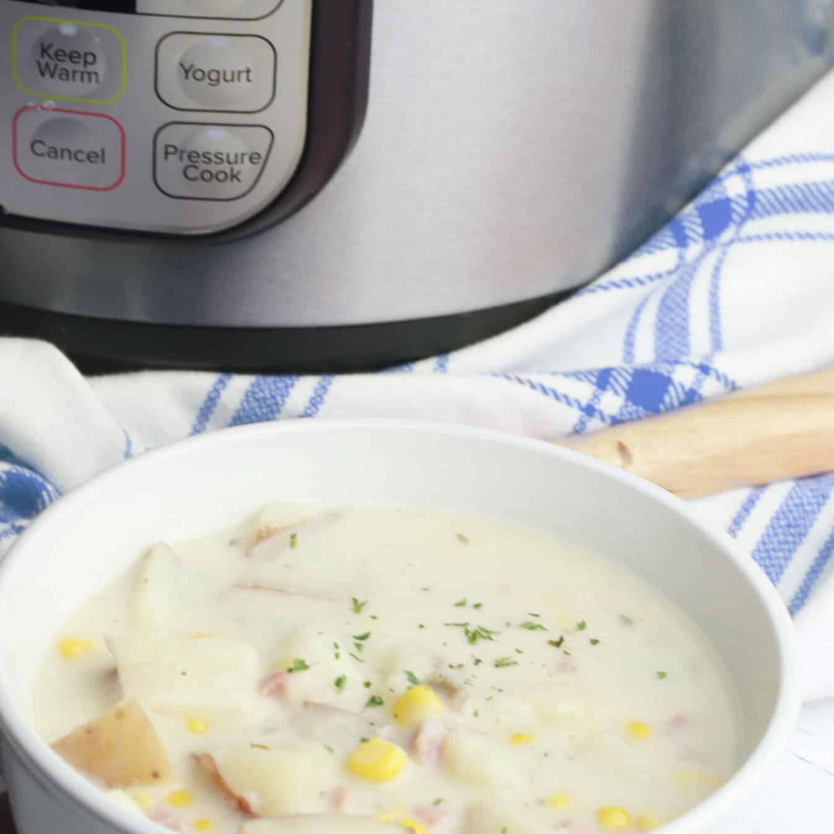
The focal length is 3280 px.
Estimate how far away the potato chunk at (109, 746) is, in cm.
57.1
